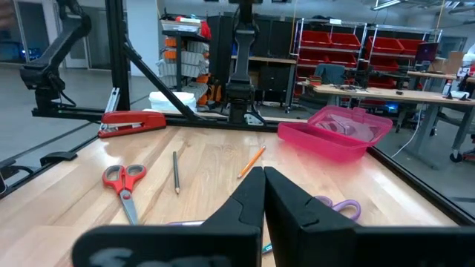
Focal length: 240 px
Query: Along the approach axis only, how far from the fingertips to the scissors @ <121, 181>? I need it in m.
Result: ~0.267m
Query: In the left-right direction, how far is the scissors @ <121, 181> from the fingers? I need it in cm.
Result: left by 21.6cm
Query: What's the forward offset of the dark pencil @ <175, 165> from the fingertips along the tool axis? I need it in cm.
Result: ~34.7cm
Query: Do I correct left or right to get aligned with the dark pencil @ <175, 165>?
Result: left
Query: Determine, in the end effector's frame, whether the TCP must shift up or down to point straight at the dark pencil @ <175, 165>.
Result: down
